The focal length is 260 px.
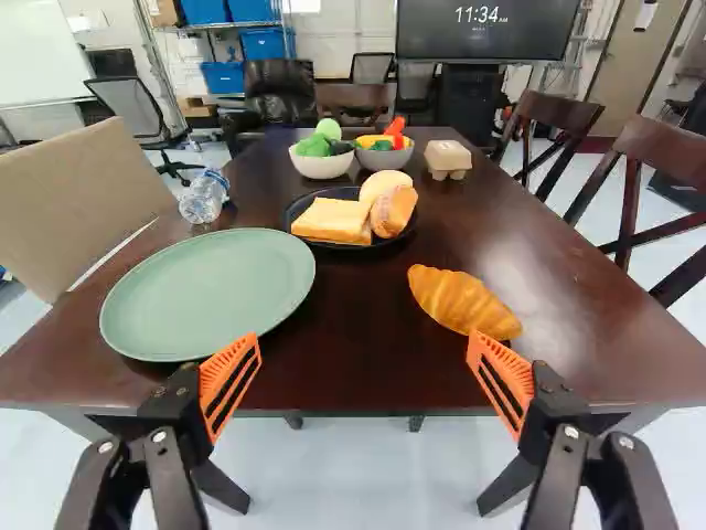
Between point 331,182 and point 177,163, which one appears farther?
point 177,163

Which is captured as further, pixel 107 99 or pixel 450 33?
pixel 450 33

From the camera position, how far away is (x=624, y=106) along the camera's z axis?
11.626 ft

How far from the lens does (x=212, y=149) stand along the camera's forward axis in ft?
11.26

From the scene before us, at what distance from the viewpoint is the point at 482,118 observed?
292.6 cm

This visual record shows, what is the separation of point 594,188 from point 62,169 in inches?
50.03

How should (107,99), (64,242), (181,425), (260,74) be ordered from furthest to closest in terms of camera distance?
(260,74)
(107,99)
(64,242)
(181,425)

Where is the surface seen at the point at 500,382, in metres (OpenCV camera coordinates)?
(0.073, 0.057, 0.140)

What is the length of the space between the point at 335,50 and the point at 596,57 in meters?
3.30

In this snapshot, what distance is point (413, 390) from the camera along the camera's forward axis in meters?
0.24

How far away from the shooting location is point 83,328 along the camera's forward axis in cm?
29.9

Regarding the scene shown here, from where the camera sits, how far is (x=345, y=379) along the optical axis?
253 mm

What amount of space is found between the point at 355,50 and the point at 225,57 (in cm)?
163.9

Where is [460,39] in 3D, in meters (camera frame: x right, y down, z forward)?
(1.017, -2.473, 2.703)

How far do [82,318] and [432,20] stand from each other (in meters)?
3.68

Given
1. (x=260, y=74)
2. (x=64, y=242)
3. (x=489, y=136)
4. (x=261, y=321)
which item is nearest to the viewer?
(x=261, y=321)

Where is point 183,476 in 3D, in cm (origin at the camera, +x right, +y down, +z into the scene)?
(-6.3, 7.0, 9.0)

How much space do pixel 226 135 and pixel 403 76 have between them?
7.169 feet

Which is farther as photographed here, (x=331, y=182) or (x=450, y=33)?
(x=450, y=33)

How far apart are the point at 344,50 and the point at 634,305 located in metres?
4.10

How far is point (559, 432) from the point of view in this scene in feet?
0.34

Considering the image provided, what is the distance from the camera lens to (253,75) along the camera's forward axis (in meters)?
2.52

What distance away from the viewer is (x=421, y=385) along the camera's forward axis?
247mm
